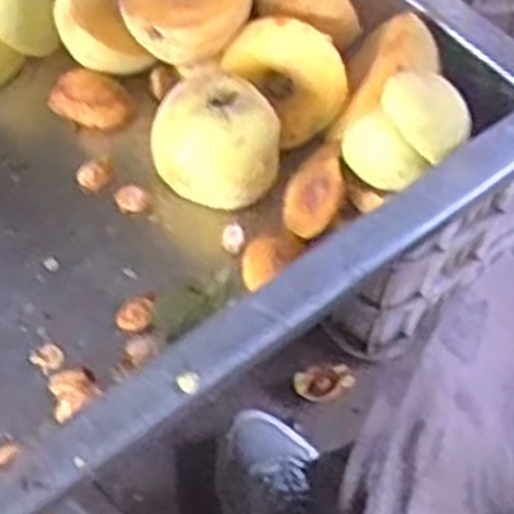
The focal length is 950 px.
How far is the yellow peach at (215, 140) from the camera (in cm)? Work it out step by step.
Opposite edges: (217, 68), (217, 212)
Actual size ≈ 7.1 cm
Size in the image = 212 − 68 = 144 px
Depth = focal length × actual size ÷ size in the image = 950 × 7.1 ÷ 144 = 46.8 cm
